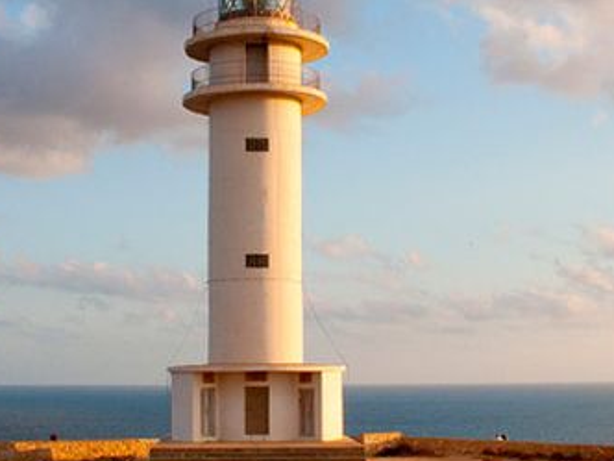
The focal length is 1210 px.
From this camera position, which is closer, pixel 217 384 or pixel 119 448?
pixel 217 384

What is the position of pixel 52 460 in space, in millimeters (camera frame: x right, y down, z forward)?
(-7310, 6588, 34600)

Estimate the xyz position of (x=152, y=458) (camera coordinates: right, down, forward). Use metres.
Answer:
(-3.79, 5.56, 29.61)

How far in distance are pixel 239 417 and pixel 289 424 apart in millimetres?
1322

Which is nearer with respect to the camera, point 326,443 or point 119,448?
point 326,443

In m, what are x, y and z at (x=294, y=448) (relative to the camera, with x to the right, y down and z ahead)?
(-0.30, 5.30, 29.60)

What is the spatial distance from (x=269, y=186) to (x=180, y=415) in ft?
21.1

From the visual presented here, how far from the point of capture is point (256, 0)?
109 feet

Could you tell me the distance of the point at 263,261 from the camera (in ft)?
105

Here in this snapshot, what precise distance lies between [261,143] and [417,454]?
11.4 metres

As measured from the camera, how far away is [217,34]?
3248 cm

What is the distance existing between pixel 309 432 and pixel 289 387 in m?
1.28

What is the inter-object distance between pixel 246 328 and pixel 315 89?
22.2 feet

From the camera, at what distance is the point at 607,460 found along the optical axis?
3483 cm

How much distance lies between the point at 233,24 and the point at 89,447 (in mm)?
13396

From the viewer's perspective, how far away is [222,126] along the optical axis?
32.6m

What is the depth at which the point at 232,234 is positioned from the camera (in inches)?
1259

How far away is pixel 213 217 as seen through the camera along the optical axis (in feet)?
106

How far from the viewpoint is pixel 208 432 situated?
31440 mm

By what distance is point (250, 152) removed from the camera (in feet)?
106
